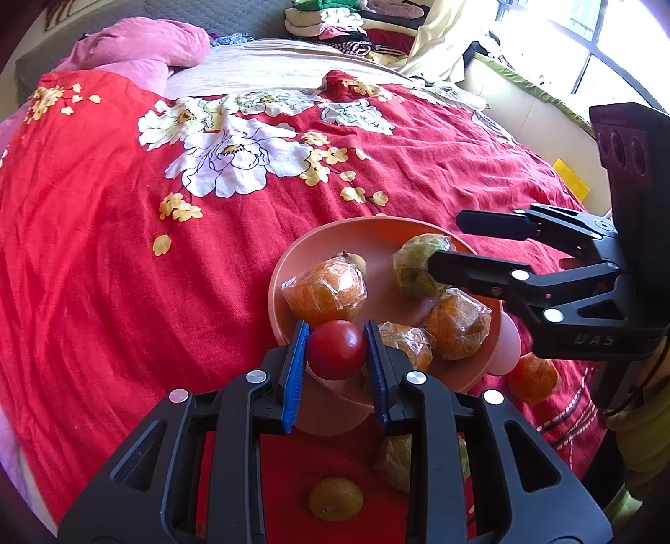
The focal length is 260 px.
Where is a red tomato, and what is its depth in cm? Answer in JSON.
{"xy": [336, 350], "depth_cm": 10.3}
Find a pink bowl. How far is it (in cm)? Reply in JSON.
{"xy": [335, 234], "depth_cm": 17.7}
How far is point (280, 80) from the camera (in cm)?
47.0
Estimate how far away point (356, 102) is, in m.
0.32
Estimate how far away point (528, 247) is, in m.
0.21
